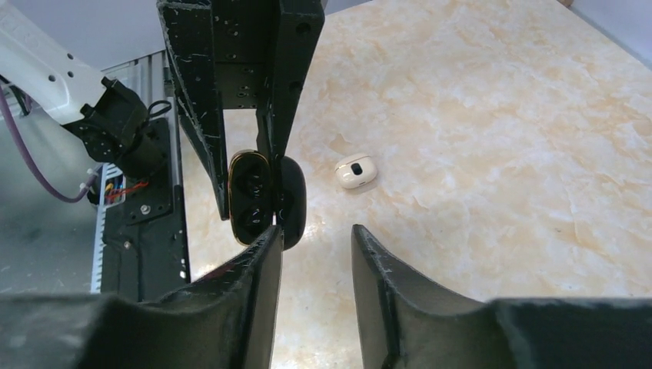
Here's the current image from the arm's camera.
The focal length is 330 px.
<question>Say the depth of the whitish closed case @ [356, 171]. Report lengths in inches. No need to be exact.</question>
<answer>about 17 in</answer>
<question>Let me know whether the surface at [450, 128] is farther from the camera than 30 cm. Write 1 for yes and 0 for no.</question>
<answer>1</answer>
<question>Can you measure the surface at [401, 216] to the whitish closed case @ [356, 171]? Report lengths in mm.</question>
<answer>about 83 mm</answer>
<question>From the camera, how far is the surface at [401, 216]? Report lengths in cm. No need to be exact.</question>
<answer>about 42 cm</answer>
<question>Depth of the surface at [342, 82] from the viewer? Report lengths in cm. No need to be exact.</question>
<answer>about 56 cm</answer>
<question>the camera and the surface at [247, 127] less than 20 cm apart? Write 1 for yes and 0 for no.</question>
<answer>0</answer>
